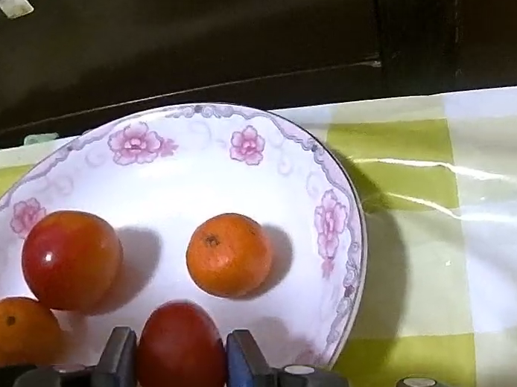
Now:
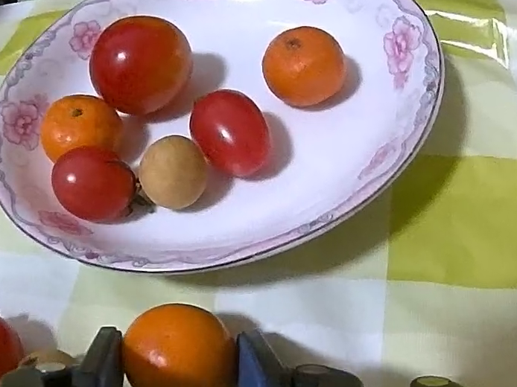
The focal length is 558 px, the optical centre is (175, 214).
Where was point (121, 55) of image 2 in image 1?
[48, 257]
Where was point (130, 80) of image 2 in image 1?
[60, 281]
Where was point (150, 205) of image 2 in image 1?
out of view
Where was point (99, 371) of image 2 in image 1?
on the gripper
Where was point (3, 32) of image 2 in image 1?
out of view
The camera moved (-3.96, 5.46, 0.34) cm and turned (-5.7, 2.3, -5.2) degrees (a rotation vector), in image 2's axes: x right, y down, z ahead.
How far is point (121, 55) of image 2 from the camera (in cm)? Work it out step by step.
In image 1: (48, 257)
Lens distortion: too large to triangulate
Depth by eye ≈ 21.6 cm
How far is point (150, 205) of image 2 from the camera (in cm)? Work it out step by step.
In image 1: out of view, so can't triangulate
Depth by eye ≈ 20.9 cm
